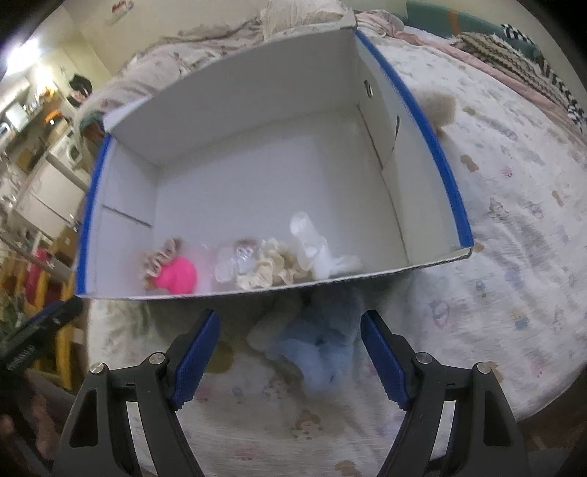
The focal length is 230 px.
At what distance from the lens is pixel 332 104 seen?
9.48 inches

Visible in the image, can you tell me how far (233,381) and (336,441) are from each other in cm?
11.3

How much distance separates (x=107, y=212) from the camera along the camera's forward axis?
209 mm

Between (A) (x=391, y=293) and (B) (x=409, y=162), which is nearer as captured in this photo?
(B) (x=409, y=162)

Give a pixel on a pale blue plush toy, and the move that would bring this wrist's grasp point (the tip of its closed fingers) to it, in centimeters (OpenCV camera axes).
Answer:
(319, 349), offset (2.0, 3.4, 2.8)

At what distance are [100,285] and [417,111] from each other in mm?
335

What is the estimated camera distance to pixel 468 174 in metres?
0.204

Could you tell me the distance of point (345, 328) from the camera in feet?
0.542

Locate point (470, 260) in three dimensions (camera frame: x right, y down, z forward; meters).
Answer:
(0.181, 0.006, 0.175)

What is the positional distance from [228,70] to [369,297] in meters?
0.274

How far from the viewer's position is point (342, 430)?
0.147 m

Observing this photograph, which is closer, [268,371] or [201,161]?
[268,371]

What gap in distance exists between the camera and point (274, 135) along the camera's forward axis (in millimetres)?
264

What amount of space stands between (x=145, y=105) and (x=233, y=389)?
0.335 meters

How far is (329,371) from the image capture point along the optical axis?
0.508 feet

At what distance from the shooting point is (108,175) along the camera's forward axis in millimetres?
208

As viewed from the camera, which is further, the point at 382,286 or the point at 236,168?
the point at 236,168

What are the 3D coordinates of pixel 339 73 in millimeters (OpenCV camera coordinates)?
(54, -205, 191)
